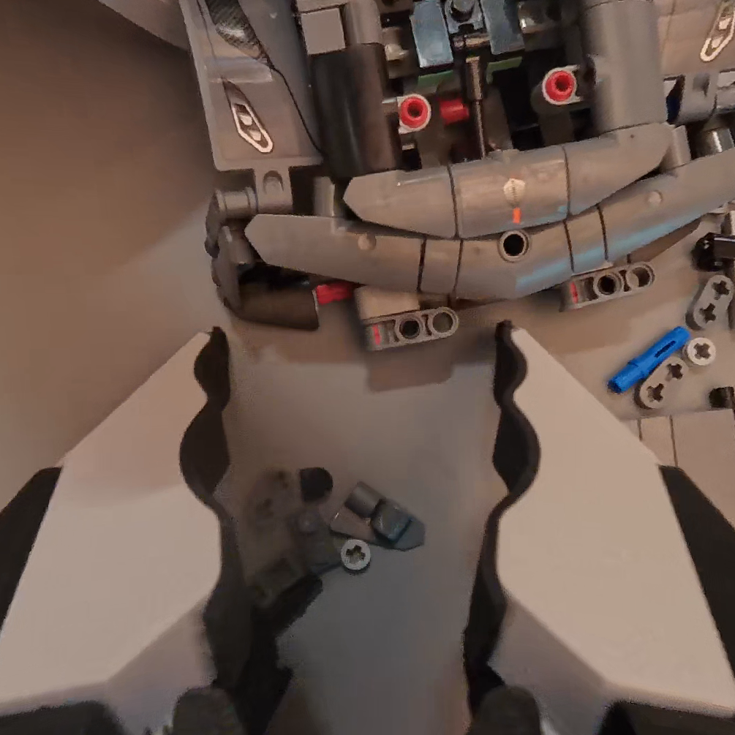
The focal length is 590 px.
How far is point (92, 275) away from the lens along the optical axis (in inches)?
6.21

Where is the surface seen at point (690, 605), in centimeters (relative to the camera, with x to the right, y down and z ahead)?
(3.8, 2.8, 6.9)

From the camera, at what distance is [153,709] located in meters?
0.065

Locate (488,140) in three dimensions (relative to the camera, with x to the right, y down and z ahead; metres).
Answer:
(0.027, -0.051, 0.135)

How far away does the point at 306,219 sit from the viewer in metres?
0.127

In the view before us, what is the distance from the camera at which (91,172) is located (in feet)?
0.531

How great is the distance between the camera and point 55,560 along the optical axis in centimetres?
7.3

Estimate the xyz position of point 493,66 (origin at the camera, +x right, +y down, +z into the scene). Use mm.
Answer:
(28, -68, 135)

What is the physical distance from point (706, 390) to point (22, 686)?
0.530 feet

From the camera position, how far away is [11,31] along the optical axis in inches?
6.58

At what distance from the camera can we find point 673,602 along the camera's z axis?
70 millimetres

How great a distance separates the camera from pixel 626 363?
0.158 metres

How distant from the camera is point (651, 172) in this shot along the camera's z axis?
13.5 centimetres
